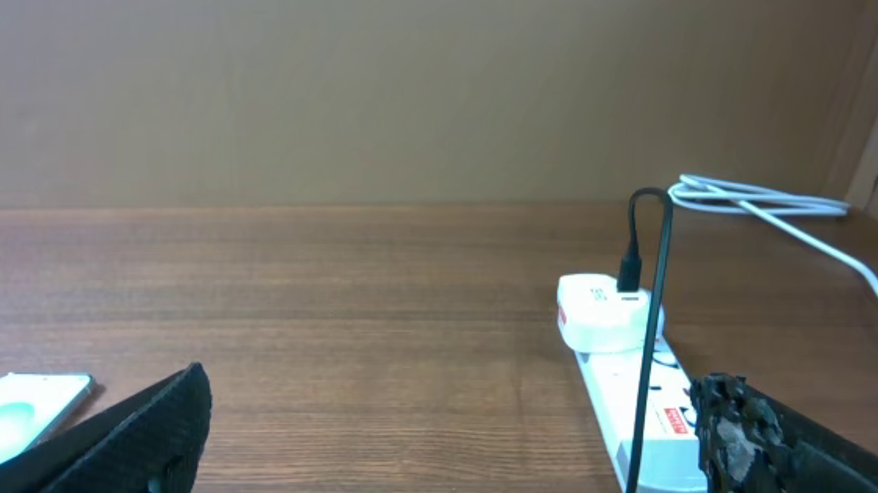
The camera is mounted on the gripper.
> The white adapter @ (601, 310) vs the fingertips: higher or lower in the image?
higher
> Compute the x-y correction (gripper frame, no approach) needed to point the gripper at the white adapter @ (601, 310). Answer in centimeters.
right by 9.9cm, down by 13.6cm
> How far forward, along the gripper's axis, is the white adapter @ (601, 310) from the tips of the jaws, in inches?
8.5in
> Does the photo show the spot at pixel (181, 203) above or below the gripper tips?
above
